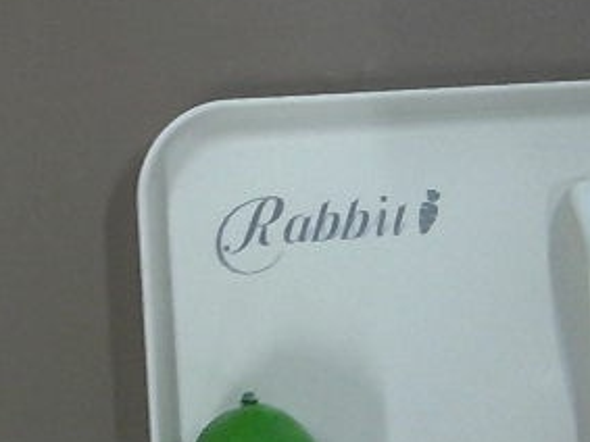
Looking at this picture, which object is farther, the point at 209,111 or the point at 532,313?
the point at 532,313

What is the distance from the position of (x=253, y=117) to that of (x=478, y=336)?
118 millimetres

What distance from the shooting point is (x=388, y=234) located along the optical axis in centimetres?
37.6

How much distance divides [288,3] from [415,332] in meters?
0.134

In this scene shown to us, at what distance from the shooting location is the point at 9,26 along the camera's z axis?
0.343 metres

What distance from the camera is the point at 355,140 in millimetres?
375

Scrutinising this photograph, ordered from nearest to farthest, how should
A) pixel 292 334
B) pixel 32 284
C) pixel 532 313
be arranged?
pixel 32 284, pixel 292 334, pixel 532 313

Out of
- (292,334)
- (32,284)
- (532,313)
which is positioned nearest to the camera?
(32,284)

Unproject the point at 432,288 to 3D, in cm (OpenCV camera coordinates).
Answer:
(5.1, 2.5, 37.9)

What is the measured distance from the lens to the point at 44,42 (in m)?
0.346

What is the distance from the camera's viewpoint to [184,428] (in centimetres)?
34.9

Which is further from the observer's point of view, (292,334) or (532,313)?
(532,313)

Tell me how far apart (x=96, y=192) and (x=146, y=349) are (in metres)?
0.059

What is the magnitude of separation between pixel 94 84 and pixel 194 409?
0.123m

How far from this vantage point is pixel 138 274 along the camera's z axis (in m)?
0.351

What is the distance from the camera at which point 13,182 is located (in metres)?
0.340

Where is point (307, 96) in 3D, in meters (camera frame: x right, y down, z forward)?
(0.005, -0.046, 0.362)

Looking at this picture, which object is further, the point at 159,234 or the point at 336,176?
the point at 336,176

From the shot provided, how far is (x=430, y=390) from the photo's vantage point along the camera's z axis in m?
0.376

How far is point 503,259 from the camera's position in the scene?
38.7 centimetres

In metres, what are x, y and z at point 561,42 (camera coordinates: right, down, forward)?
(0.106, -0.072, 0.403)

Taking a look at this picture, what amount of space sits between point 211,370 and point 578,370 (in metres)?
0.142

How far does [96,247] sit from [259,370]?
74 millimetres
